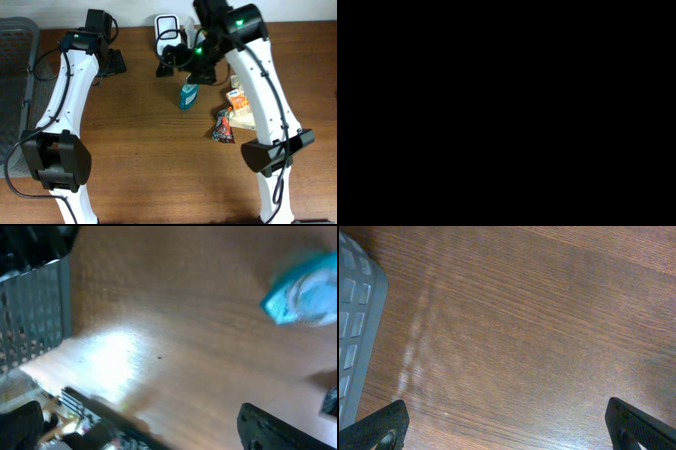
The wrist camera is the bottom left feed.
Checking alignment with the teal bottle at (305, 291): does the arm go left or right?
Right
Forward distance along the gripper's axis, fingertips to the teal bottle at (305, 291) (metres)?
Approximately 0.056 m
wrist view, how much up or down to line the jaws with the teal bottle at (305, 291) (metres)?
0.045 m up
